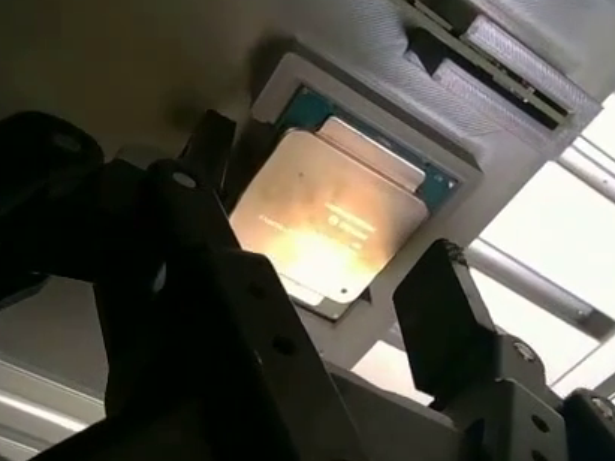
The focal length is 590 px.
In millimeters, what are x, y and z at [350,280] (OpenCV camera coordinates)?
(11, 13, 156)

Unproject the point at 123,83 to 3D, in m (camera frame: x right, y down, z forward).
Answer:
(-0.044, -0.035, 0.141)

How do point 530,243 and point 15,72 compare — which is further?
point 530,243

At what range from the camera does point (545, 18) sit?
0.14 meters

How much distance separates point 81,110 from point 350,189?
0.07 metres

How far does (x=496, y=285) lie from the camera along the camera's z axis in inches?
7.34

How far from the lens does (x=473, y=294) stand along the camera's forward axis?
0.440ft

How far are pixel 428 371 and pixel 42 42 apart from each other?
115 mm

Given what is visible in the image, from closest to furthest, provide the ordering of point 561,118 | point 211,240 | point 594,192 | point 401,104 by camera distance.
point 211,240
point 561,118
point 401,104
point 594,192

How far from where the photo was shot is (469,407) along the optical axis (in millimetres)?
100

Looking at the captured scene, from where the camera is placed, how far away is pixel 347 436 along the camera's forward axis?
7.0 centimetres

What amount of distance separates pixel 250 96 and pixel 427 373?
0.08 meters

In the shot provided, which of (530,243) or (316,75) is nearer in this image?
(316,75)

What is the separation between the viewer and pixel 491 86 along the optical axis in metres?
0.12

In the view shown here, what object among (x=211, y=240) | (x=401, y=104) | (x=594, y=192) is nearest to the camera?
(x=211, y=240)

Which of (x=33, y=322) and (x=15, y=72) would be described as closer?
(x=15, y=72)

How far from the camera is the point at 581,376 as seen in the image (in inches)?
8.22

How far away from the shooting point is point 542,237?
177 millimetres

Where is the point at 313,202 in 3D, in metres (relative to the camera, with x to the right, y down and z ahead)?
(0.001, -0.007, 0.143)

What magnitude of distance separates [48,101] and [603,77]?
0.442 feet

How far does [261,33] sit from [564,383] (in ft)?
0.53

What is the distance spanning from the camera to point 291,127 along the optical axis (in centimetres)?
13.5

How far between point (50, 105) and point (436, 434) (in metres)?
0.12
